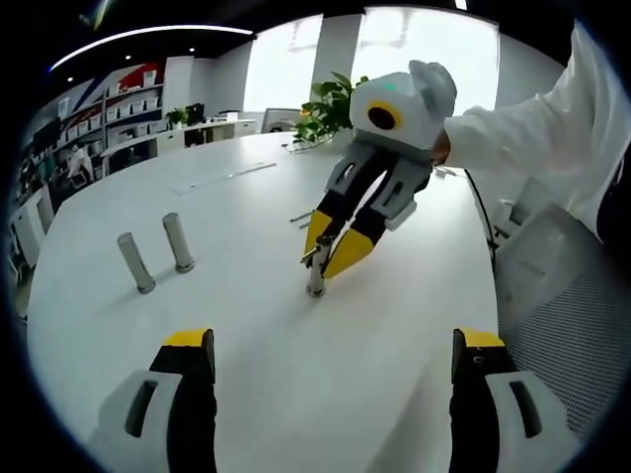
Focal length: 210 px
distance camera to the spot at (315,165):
604 mm
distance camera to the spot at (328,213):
179 mm
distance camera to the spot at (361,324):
176 mm
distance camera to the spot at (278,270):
225 mm
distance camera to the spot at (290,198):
384 mm
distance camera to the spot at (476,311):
186 mm
